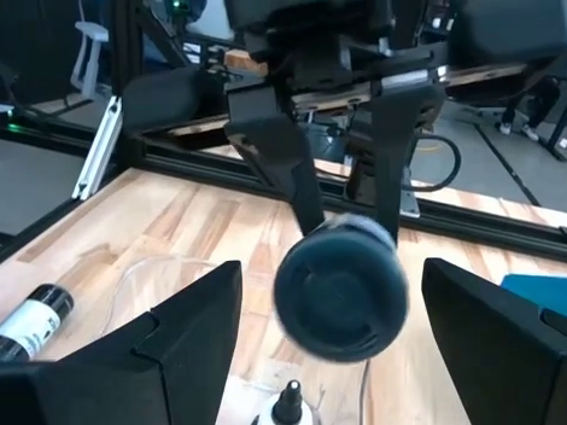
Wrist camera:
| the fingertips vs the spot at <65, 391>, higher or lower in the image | Higher. |
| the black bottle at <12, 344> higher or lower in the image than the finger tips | Lower. |
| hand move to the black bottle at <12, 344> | Left 22.4 centimeters, then down 13.2 centimeters, then forward 13.3 centimeters. |
